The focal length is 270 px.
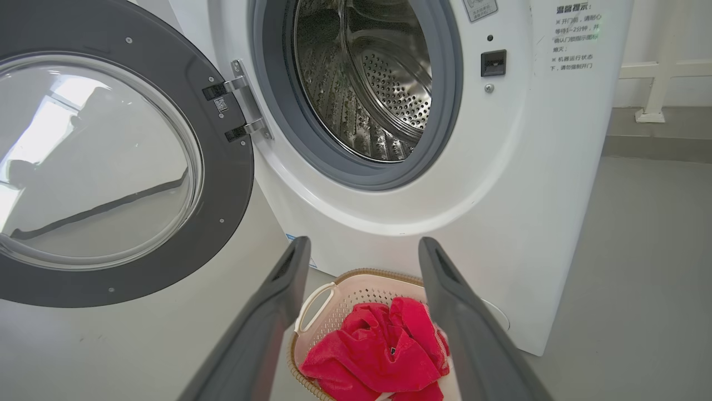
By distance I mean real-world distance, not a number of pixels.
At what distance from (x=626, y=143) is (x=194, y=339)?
4.087 feet

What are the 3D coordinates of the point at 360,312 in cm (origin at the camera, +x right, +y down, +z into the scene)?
(1.1, 19.9, 47.6)

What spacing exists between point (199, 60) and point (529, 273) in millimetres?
558

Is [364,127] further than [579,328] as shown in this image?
Yes

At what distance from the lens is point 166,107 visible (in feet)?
1.336

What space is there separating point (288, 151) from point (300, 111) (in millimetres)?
77

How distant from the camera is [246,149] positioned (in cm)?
50.2

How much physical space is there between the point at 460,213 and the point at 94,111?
20.55 inches

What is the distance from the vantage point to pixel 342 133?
0.560 metres

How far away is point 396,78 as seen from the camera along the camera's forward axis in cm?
63.7

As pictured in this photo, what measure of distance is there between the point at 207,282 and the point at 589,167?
889 millimetres

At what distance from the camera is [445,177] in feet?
1.157

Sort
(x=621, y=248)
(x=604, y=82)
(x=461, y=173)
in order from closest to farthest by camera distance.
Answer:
(x=604, y=82) → (x=461, y=173) → (x=621, y=248)

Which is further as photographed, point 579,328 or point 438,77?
point 579,328

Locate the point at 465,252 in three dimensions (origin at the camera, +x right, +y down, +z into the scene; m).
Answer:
(0.153, 0.076, 0.377)

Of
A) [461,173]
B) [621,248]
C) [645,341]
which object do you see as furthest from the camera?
[621,248]

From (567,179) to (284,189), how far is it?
1.511 ft

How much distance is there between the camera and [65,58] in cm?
33.0

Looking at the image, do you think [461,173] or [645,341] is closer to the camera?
[461,173]

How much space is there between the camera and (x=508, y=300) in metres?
0.384

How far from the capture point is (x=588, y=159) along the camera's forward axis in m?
0.233

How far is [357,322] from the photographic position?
463 millimetres

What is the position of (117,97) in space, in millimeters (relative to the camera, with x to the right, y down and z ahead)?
(-333, -140, 375)
